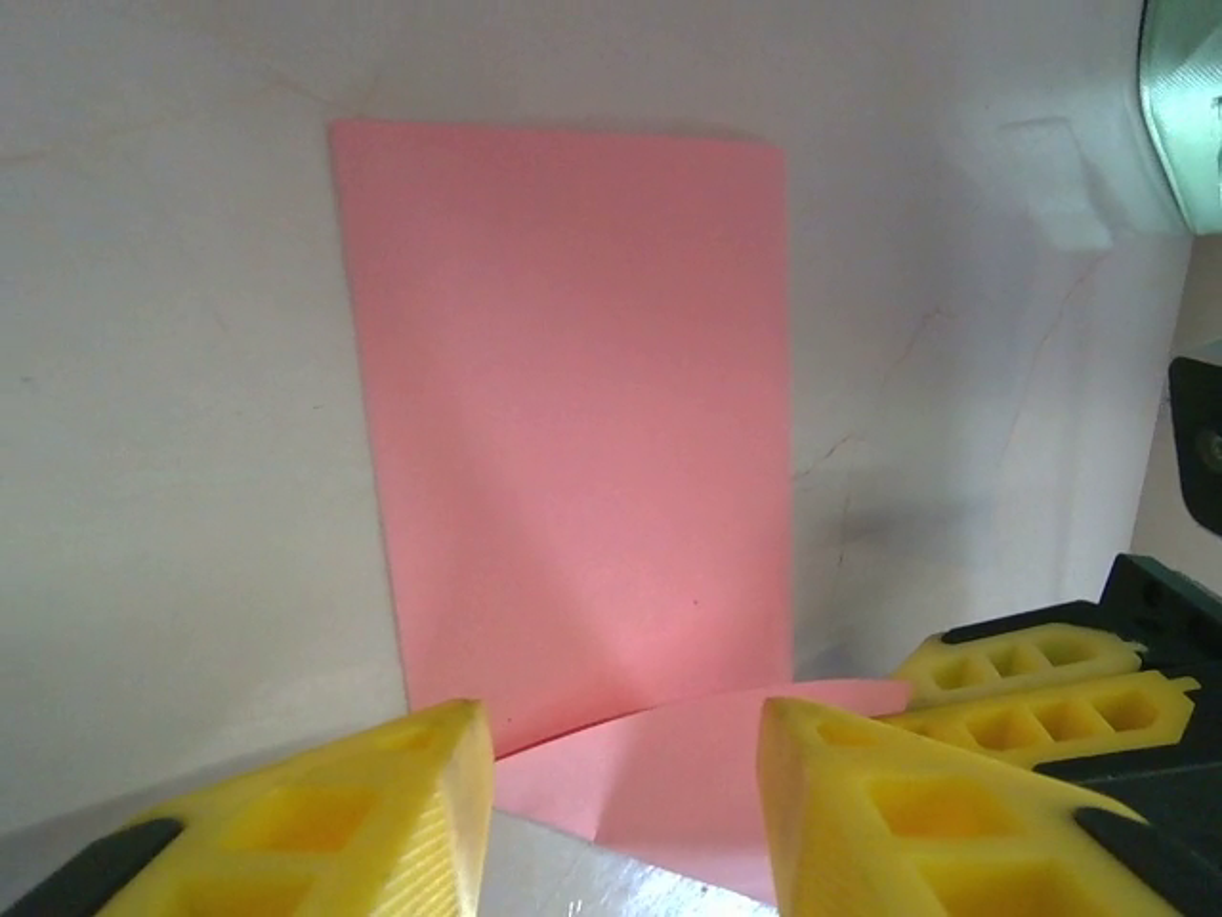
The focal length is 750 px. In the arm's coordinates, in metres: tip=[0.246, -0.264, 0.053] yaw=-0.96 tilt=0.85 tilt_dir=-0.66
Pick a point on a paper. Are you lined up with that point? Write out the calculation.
Paper: pixel (569, 295)
Where the gripper would land if lowered vertically: (449, 643)
Error right in the image: about 0.026 m
Error up in the image: about 0.053 m
Image right, in the arm's axes = (cos(yaw), sin(yaw)) = (cos(-0.96), sin(-0.96)) = (0.574, -0.819)
Image up, in the arm's axes = (-sin(yaw), cos(yaw)) = (0.819, 0.574)
Move = error right * image right + error up * image up = 0.026 * (0.574, -0.819) + 0.053 * (0.819, 0.574) = (0.058, 0.009) m
Goal = tip + move = (0.246, -0.264) + (0.058, 0.009) = (0.304, -0.255) m
Length of the move = sqrt(0.058^2 + 0.009^2) = 0.059 m
Lined up (within 0.02 m)? 0.059 >= 0.02, so no
